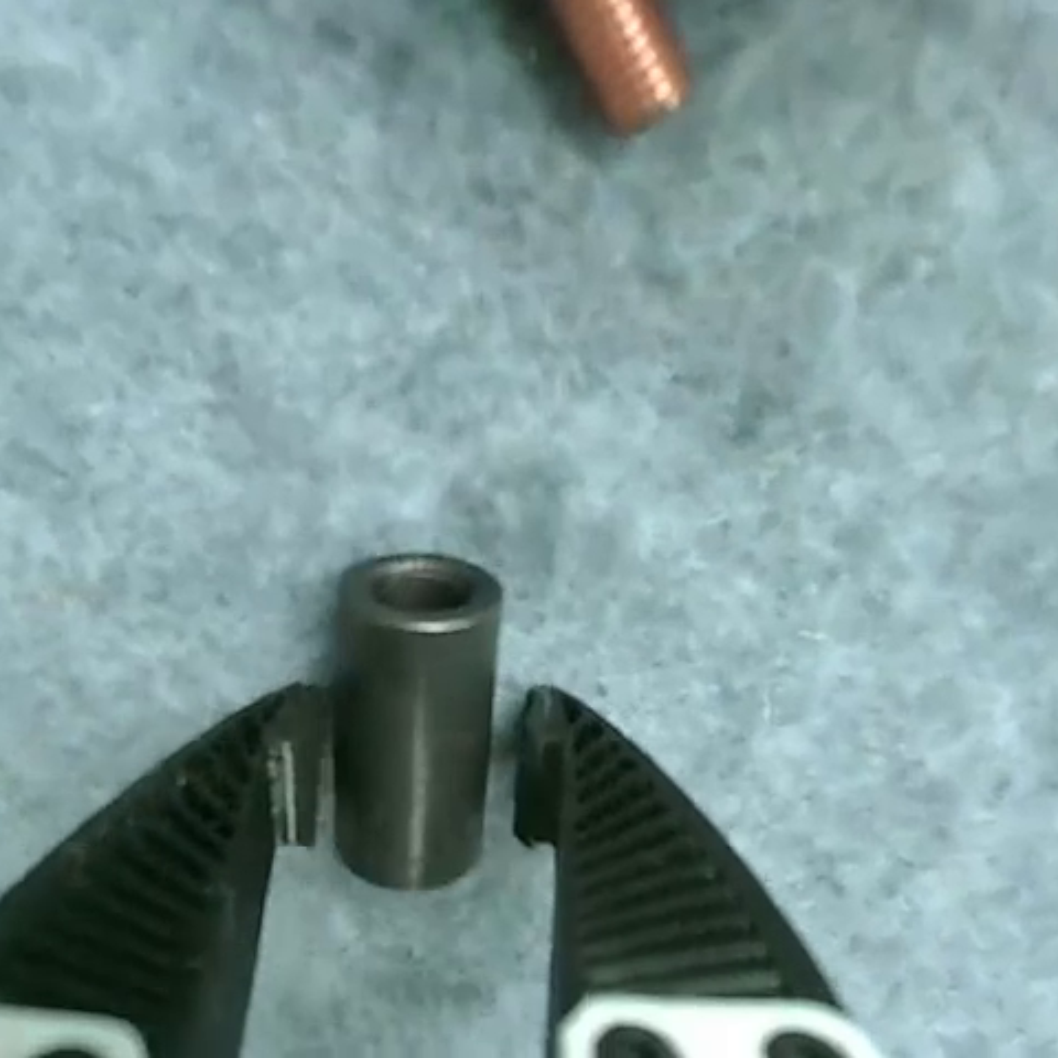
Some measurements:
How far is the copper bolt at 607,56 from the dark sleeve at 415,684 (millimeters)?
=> 61
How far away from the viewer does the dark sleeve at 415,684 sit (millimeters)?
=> 101
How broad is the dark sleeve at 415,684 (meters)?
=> 0.017
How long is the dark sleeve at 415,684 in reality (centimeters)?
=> 3.8
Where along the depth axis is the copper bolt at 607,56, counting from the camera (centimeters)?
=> 8.8
